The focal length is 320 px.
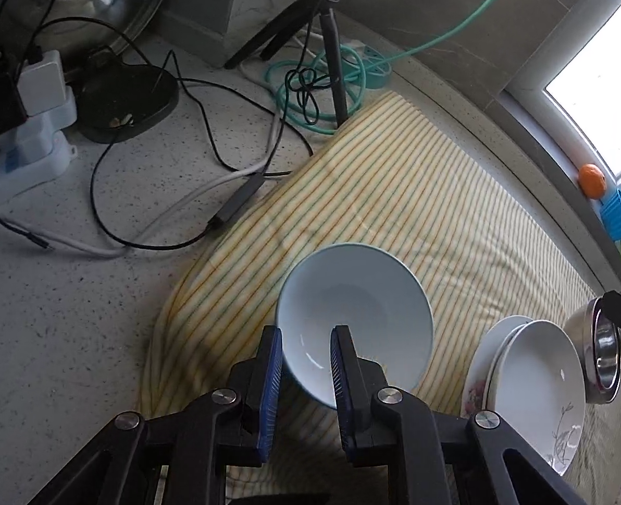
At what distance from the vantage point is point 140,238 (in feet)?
0.800

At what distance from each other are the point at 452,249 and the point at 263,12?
0.410 meters

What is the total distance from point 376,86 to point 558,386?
19.58 inches

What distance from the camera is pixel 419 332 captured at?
20.6 centimetres

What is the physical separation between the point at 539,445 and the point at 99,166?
535 mm

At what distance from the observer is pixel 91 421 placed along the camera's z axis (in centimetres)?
17.6

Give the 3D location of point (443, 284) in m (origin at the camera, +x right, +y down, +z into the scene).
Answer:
(0.132, 0.032, 0.298)

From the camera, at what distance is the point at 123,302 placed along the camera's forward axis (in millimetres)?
224

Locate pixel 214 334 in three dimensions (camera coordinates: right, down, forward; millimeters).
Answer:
(-67, 57, 213)

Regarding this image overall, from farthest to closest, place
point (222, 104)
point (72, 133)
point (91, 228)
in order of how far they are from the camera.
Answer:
point (222, 104) > point (72, 133) > point (91, 228)

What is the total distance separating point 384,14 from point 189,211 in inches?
19.84

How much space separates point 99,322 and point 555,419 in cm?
45.9

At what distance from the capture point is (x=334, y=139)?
32.8cm

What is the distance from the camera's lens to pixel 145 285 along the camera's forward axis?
0.236 meters

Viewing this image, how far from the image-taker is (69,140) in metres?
0.256

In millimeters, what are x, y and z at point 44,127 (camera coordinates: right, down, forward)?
(-247, -116, 203)

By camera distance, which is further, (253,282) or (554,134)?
(554,134)

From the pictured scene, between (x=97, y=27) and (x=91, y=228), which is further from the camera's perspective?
(x=97, y=27)

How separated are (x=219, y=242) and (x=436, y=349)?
209 mm

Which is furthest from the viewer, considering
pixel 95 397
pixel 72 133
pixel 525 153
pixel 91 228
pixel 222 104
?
pixel 525 153

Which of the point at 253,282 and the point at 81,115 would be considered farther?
the point at 81,115

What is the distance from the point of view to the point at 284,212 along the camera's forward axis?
270mm

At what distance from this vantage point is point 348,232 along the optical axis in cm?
28.5
